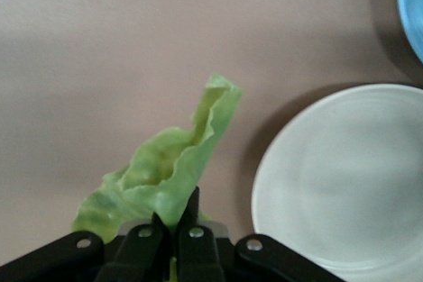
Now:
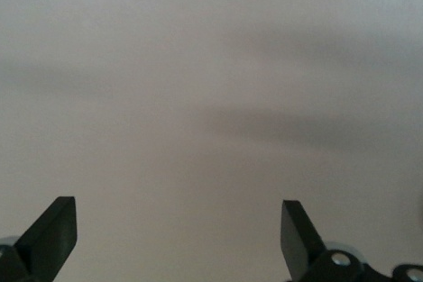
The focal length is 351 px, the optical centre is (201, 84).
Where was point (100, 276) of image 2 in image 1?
out of view
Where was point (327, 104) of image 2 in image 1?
[60, 101]
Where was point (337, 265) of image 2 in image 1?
on the gripper
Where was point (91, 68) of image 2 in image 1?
out of view
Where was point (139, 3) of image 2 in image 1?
out of view
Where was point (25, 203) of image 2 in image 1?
out of view
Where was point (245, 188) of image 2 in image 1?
out of view
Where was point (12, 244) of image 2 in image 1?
on the gripper
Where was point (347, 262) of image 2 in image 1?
on the gripper
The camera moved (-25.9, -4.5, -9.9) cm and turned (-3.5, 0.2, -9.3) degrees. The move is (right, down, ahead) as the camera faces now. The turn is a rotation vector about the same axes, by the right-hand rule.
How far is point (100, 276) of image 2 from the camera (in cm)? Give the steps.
Match in image 1: out of view, so can't triangulate
Estimated depth ≈ 46.4 cm
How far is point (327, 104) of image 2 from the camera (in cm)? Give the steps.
Match in image 1: (60, 101)
Lens distortion: small
Corrected for the turn = (60, 101) rotated by (3.5, -0.2, 9.3) degrees = (59, 56)
Shift in x = 59 - 327 = -268 px
Pixels from centre = 59 - 201 = -142 px
Depth = (focal length × move right - pixels from centre × move ahead) / shift = (351 × (-25.9) - (-142) × (-9.9)) / (-268) = (-9090.9 - 1405.8) / (-268) = -10496.7 / (-268) = 39.2 cm
